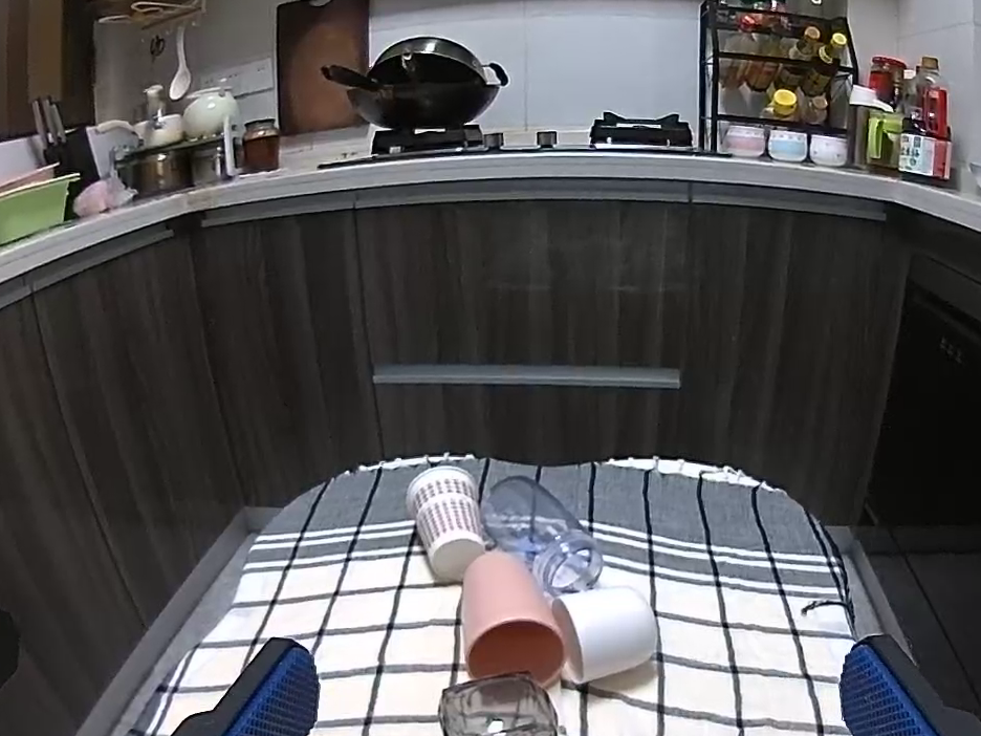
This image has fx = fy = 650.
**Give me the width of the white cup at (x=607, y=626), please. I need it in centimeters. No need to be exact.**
approximately 7 cm

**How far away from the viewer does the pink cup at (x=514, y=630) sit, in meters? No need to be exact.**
approximately 0.45 m

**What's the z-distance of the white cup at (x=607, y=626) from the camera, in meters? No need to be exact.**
approximately 0.46 m

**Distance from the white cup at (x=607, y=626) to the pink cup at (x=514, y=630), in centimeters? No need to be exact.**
approximately 7 cm

